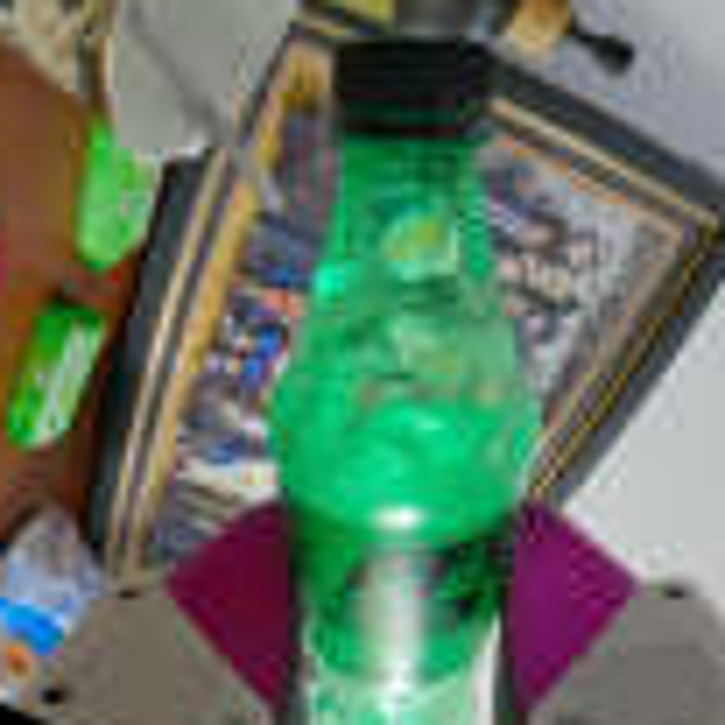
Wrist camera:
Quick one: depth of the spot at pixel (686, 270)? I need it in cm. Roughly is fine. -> 36
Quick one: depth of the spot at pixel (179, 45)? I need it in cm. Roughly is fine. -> 15
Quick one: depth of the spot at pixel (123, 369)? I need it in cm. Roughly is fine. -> 42
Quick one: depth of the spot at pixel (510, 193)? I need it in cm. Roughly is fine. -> 36
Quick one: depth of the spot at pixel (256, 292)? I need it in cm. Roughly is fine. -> 39
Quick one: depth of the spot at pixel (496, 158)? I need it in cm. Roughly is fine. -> 34
